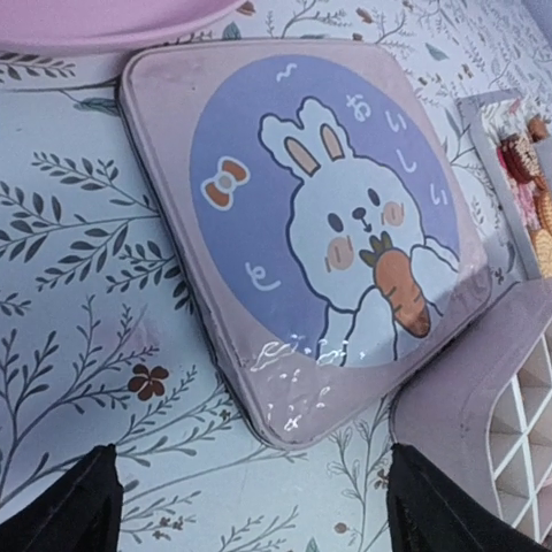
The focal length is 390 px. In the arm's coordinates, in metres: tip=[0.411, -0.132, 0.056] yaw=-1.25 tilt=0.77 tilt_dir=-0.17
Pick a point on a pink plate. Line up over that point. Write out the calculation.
Pink plate: pixel (58, 28)
Where the gripper would land: (198, 433)
Error right in the image ≈ -0.076 m
Error up in the image ≈ 0.165 m
Image right, in the arm's axes = (cos(yaw), sin(yaw)) = (cos(-1.25), sin(-1.25)) = (0.315, -0.949)
Image up, in the arm's axes = (-sin(yaw), cos(yaw)) = (0.949, 0.315)
Move = error right × image right + error up × image up = -0.076 × (0.315, -0.949) + 0.165 × (0.949, 0.315) = (0.133, 0.124) m
Goal = tip + move = (0.411, -0.132) + (0.133, 0.124) = (0.544, -0.008) m
Length of the move = √(0.133² + 0.124²) = 0.182 m
Already lined up (within 0.02 m)? 0.182 ≥ 0.02, so no
